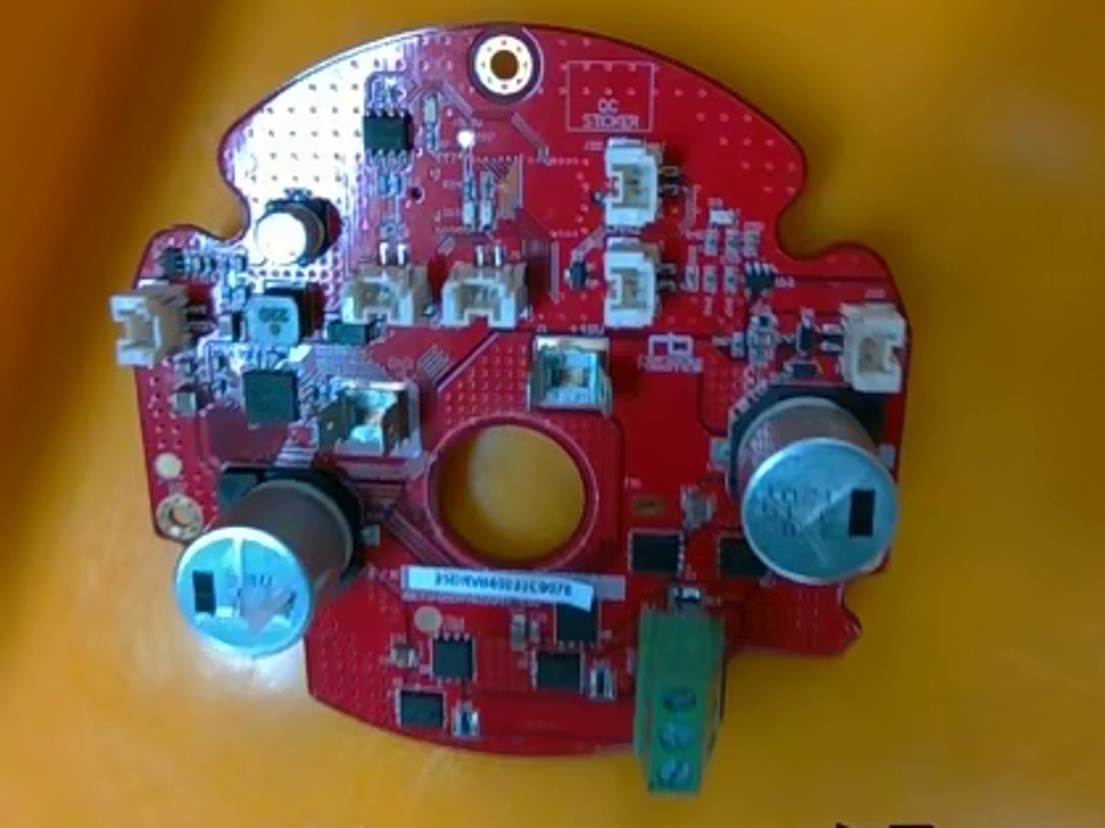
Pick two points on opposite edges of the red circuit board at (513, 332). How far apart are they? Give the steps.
True span ≈ 8.9 cm
Endpoints: (457, 743), (555, 29)
Span in pixels = √((555 - 457)² + (743 - 29)²) = 721 px
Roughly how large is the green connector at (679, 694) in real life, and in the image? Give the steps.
True span ≈ 2.0 cm
Endpoints: (679, 610), (679, 792)
Span in pixels = 792 - 610 = 182 px
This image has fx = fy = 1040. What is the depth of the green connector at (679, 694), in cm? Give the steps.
Depth = focal length × true span / span in pixels = 1040 × 2.0 / 182 = 11.4 cm
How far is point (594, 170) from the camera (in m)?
0.113
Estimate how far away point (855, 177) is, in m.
0.123
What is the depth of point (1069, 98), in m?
0.120
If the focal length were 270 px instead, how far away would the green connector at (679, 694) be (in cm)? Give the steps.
Depth = focal length × true span / span in pixels = 270 × 2.0 / 182 = 3.0 cm
